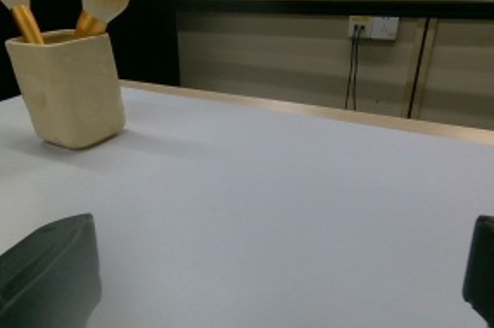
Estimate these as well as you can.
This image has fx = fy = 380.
Q: Could a parallel gripper set to 7 centimetres close around the cream ceramic square cup at pixel (64, 69)? Write 1 for yes and 0 for no.
A: 0
Q: Measure the cream ceramic square cup at pixel (64, 69) to the makeup brush at pixel (95, 14), straight line.
A: Around 6.4 centimetres, point to point.
Q: I'd like the distance from the camera to the cream ceramic square cup at pixel (64, 69).
A: Depth: 35.8 centimetres.
